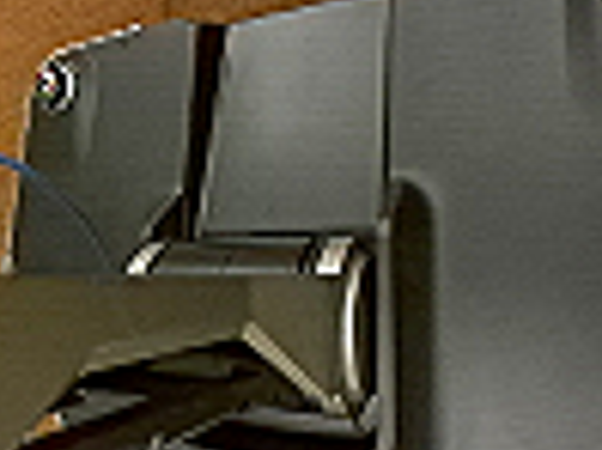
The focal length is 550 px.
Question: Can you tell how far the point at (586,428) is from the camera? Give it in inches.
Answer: About 14.3 in.

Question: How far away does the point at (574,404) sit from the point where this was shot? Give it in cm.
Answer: Close to 36.8 cm.

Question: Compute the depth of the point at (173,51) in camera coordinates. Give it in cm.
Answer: Approximately 53.9 cm.

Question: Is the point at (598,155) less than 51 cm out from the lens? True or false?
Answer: True

